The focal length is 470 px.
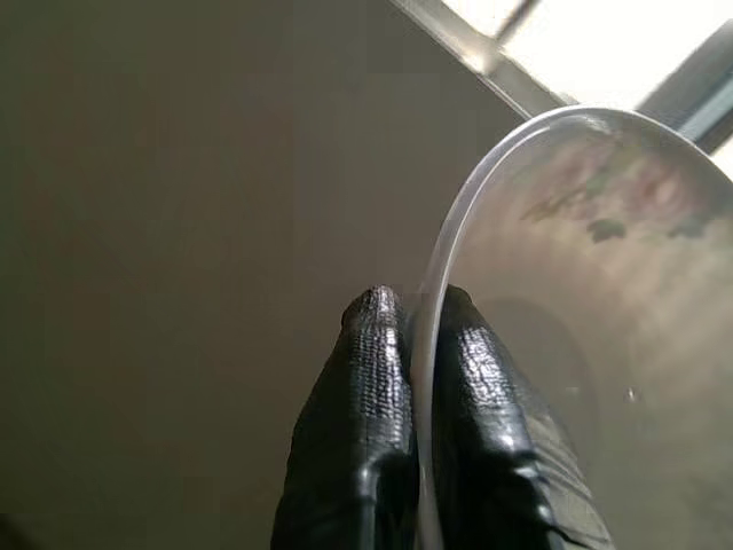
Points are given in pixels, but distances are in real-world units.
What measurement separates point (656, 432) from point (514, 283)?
2.95 inches

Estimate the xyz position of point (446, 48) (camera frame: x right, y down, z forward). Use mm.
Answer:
(67, -186, 390)

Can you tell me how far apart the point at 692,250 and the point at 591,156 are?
5.0 centimetres

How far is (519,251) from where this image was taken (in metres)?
0.138

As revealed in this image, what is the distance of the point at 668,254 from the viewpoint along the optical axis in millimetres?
149

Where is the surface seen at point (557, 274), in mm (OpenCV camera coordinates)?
(60, 2, 147)

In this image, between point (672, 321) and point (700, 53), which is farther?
point (700, 53)

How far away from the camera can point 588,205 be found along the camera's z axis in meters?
0.145

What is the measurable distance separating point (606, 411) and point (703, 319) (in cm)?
4.4

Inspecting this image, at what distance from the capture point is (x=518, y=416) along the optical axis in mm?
60

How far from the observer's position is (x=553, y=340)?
15.3 cm

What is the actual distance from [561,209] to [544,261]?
0.017 metres

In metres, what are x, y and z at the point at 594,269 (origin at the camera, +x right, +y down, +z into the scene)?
(0.074, 0.000, 0.151)

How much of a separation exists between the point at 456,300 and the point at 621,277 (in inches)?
4.00

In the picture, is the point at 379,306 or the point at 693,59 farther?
the point at 693,59

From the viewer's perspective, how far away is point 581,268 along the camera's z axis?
15.0 cm

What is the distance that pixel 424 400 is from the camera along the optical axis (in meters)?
0.068

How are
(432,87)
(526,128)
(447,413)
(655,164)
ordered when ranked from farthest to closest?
(432,87) → (655,164) → (526,128) → (447,413)

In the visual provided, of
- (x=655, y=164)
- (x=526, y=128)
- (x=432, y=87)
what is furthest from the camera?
(x=432, y=87)

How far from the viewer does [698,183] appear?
13.9 centimetres

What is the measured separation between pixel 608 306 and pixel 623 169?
4.5 cm

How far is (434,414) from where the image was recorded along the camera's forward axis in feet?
0.219

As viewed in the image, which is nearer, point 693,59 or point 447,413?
point 447,413
